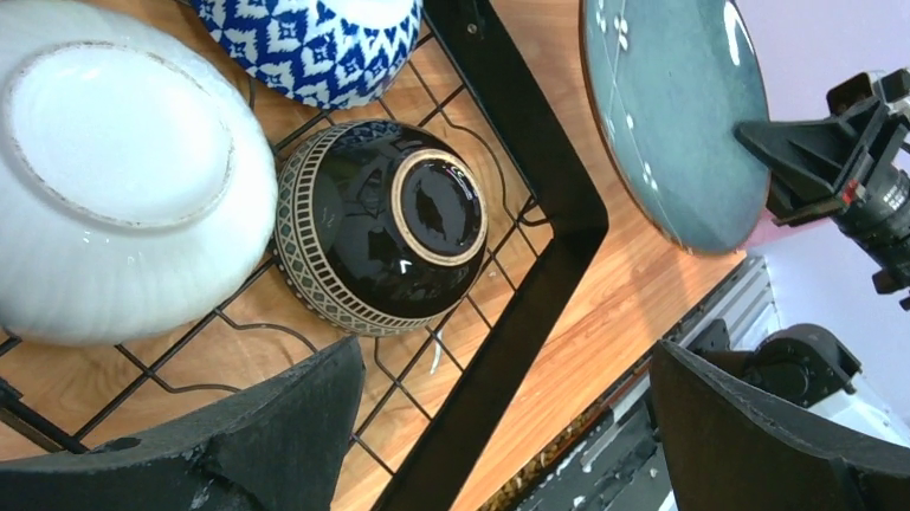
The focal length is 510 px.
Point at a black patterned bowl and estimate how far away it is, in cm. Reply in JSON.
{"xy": [381, 219], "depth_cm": 21.3}
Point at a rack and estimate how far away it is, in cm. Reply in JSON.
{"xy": [444, 379], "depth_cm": 30.1}
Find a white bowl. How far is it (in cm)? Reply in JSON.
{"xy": [137, 165], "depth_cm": 14.5}
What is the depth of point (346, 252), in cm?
21.6
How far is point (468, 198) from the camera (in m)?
0.242
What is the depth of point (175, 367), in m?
0.209
